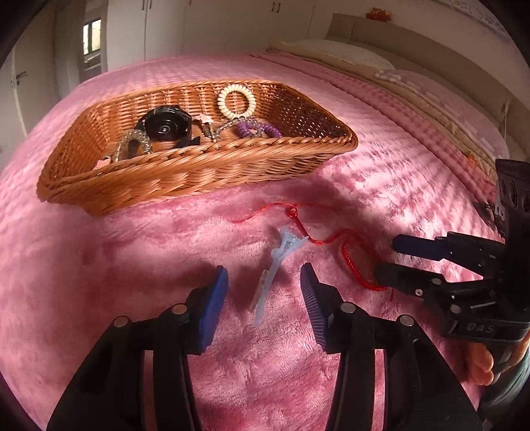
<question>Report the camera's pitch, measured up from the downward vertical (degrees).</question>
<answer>roughly 41 deg</answer>
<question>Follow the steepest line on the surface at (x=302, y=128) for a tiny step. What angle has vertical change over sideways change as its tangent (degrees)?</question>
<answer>roughly 71 deg</answer>
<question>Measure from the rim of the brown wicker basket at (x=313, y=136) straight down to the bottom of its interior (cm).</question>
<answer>roughly 4.5 cm</answer>
